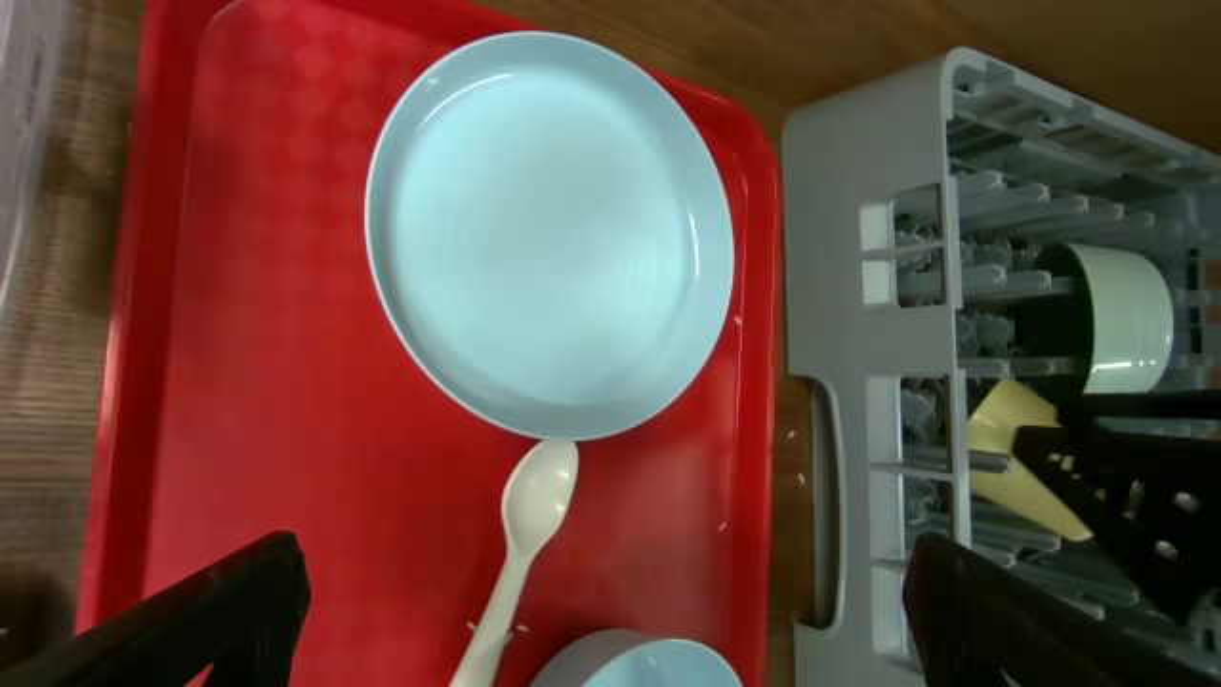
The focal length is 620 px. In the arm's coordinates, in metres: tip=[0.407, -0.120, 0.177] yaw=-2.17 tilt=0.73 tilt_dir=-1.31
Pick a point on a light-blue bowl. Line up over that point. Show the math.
Light-blue bowl: at (548, 231)
Where the gripper would land: (381, 453)
Gap right in the image ≈ 0.072 m
Gap up in the image ≈ 0.102 m
Image right, in the arm's axes = (cos(yaw), sin(yaw)) = (cos(-2.17), sin(-2.17)) = (-0.564, -0.826)
Image up, in the arm's axes = (-sin(yaw), cos(yaw)) = (0.826, -0.564)
Move = gap right * image right + gap up * image up = 0.072 * (-0.564, -0.826) + 0.102 * (0.826, -0.564) = (0.044, -0.117) m
Goal = tip + move = (0.407, -0.120) + (0.044, -0.117) = (0.451, -0.237) m
Length of the move = sqrt(0.044^2 + (-0.117)^2) = 0.125 m
Lined up before moving (within 0.02 m)? 0.125 >= 0.02, so no
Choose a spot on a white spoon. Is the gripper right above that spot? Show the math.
White spoon: at (540, 485)
Where the gripper would land: (381, 453)
Gap right in the image ≈ 0.068 m
Gap up in the image ≈ -0.016 m
Image right, in the arm's axes = (cos(yaw), sin(yaw)) = (cos(-2.17), sin(-2.17)) = (-0.564, -0.826)
Image up, in the arm's axes = (-sin(yaw), cos(yaw)) = (0.826, -0.564)
Move = gap right * image right + gap up * image up = 0.068 * (-0.564, -0.826) + (-0.016) * (0.826, -0.564) = (-0.052, -0.047) m
Goal = tip + move = (0.407, -0.120) + (-0.052, -0.047) = (0.355, -0.167) m
Length of the move = sqrt((-0.052)^2 + (-0.047)^2) = 0.070 m
Lined up (within 0.02 m)? 0.070 >= 0.02, so no
